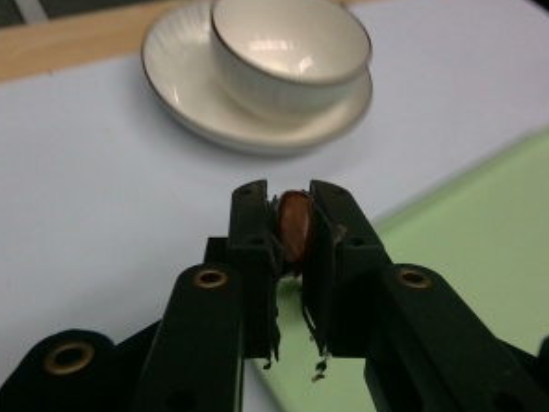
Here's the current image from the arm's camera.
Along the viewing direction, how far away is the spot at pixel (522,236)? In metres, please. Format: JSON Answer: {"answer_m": 0.307}
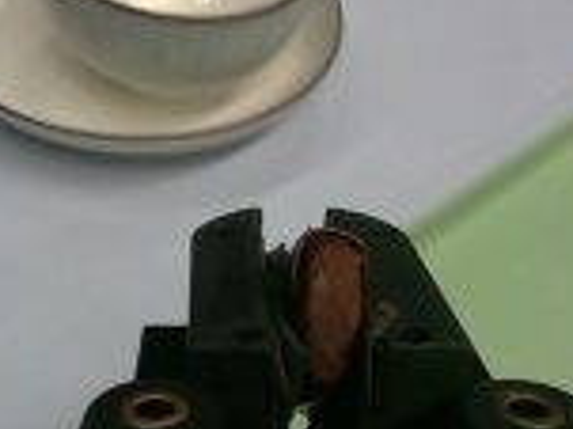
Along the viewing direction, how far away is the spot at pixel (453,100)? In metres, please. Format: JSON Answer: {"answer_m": 0.396}
